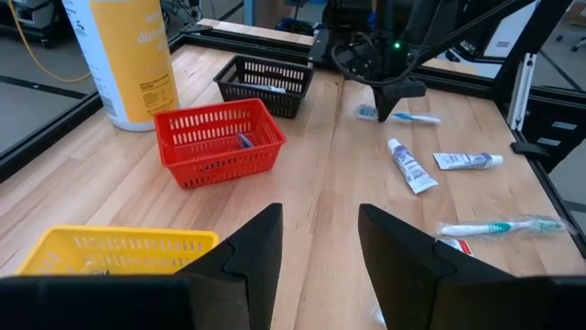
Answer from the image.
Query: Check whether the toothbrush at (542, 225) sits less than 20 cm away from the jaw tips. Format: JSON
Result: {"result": false}
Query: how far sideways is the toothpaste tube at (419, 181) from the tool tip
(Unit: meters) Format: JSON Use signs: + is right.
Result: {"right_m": 0.164}
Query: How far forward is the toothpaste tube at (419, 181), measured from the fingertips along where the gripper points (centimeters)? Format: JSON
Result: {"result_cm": 29.0}
